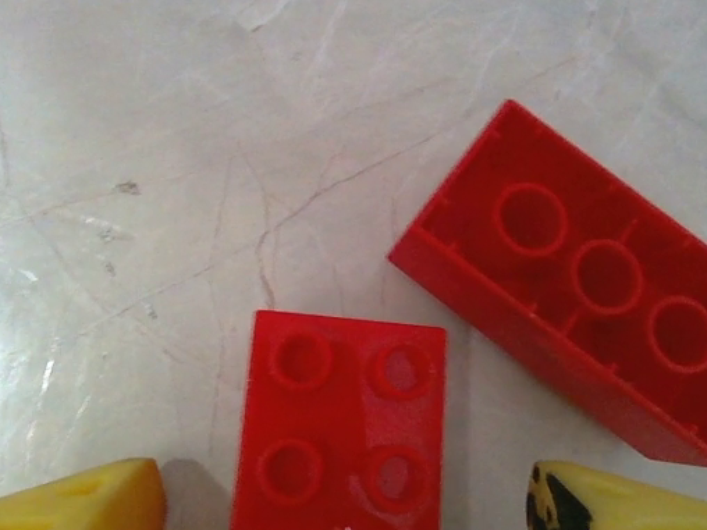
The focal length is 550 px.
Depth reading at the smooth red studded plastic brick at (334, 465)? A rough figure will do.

roughly 79 mm

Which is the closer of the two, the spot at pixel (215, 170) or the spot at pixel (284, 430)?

the spot at pixel (284, 430)

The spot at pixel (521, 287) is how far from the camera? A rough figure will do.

roughly 94 mm

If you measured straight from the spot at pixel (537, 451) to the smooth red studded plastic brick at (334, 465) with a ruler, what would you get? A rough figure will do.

roughly 47 mm

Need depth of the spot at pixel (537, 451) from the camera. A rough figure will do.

roughly 105 mm

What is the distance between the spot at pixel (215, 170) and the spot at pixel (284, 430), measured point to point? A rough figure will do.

roughly 56 mm

